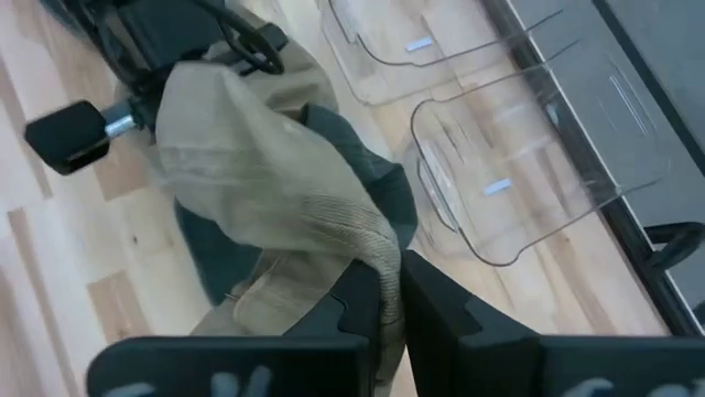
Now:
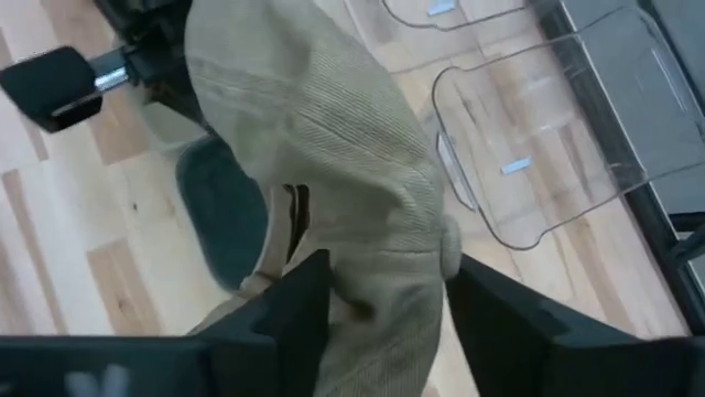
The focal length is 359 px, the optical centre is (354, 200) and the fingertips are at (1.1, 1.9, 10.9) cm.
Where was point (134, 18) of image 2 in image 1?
[142, 74]
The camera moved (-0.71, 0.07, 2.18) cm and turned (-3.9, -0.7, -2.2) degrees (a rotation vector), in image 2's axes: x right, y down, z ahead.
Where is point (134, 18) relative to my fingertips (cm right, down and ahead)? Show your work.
In image 1: (142, 74)
Lens distortion: small, but there's too little parallax to triangulate reliably
Depth ≈ 20.3 cm
Right of the camera ≈ -12.6 cm
Down from the camera ≈ -10.5 cm
From the fingertips = (right, down, depth) - fingertips = (-12.6, -10.5, 20.3) - (1.1, 1.9, 10.9) = (-13.7, -12.4, 9.4) cm
Between the fingers? no
